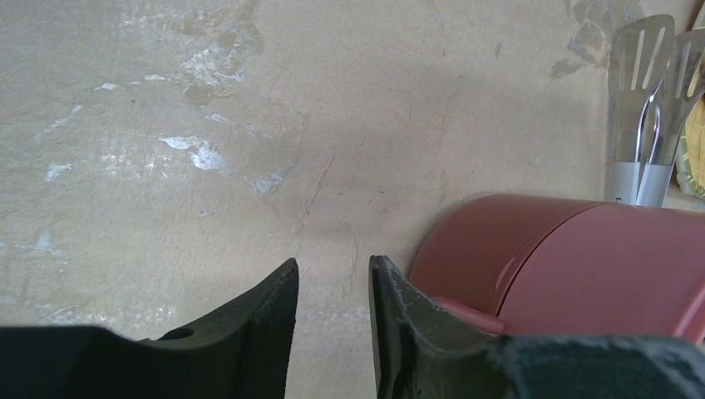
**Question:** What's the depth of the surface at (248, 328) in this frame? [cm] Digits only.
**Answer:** 7.6

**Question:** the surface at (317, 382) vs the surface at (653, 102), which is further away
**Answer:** surface at (653, 102)

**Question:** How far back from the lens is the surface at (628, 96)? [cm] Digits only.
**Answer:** 28.1

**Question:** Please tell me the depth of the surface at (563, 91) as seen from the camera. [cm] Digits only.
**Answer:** 28.6

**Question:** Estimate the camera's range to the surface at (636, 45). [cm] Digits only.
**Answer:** 27.9

